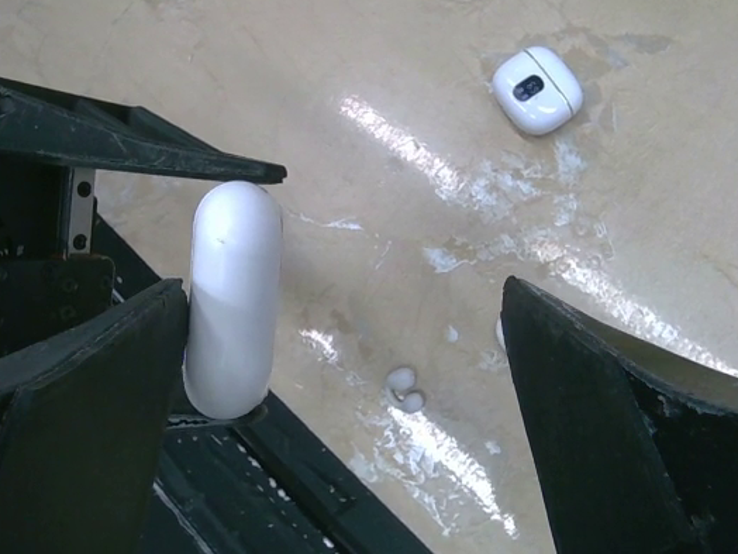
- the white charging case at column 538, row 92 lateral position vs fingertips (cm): 12 to the right
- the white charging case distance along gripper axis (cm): 20
